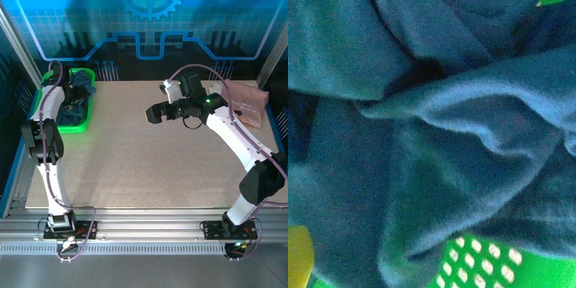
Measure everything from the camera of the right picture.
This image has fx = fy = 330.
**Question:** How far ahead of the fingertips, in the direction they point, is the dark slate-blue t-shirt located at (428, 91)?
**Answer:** 2.7 cm

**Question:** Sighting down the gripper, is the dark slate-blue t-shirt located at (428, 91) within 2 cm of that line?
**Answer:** no

